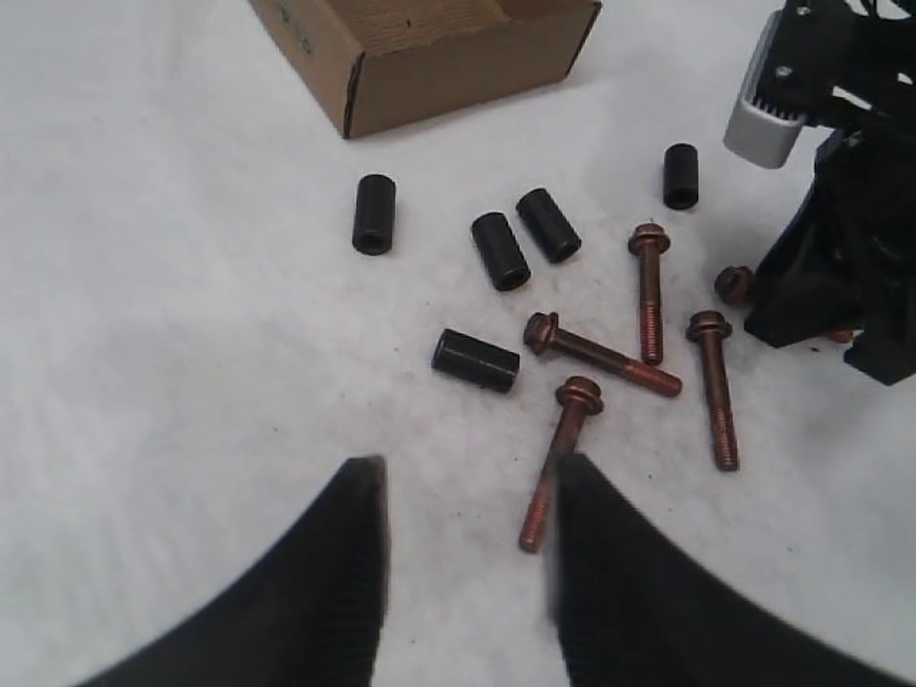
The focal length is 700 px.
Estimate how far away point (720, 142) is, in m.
0.424
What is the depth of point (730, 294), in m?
0.348
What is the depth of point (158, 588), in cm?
22.7
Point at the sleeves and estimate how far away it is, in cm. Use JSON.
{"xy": [498, 251], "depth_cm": 31.7}
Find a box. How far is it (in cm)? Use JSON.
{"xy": [431, 57], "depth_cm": 33.3}
